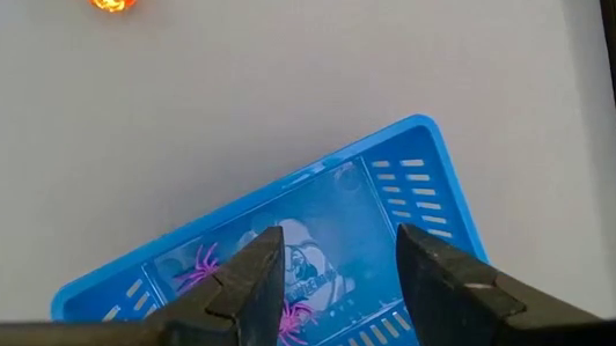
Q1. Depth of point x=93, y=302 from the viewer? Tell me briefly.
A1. About 134 millimetres from the camera.

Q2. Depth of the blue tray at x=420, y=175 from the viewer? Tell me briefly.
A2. About 162 millimetres from the camera.

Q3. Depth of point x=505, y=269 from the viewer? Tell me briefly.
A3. About 223 millimetres from the camera.

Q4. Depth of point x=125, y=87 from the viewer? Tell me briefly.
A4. About 173 millimetres from the camera.

